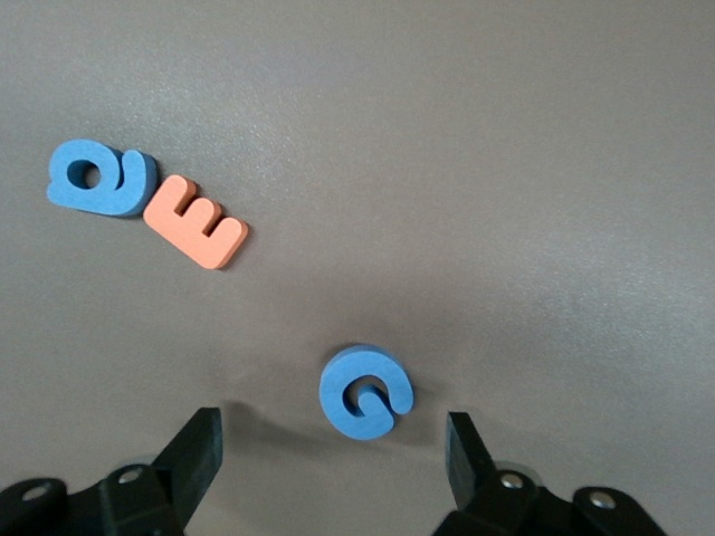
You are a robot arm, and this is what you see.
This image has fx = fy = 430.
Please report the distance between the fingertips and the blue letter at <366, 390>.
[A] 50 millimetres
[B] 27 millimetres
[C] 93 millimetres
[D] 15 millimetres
B
